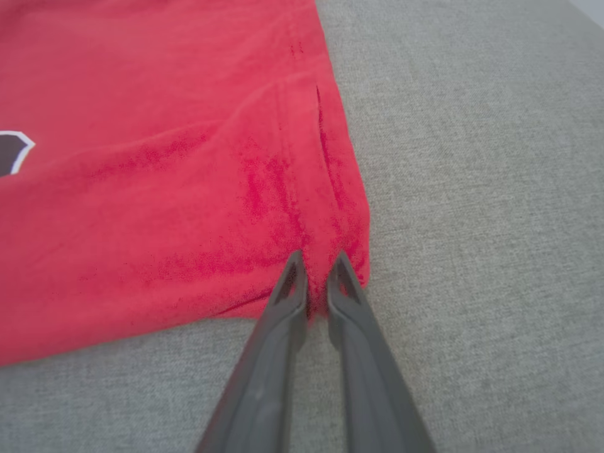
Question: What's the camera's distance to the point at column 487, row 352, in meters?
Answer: 0.093

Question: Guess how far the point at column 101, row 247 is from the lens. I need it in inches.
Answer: 4.4

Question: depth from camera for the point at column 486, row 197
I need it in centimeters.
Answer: 11.5

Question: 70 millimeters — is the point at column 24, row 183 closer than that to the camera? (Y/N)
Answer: N

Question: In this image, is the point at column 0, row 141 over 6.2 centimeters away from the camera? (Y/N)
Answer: Y

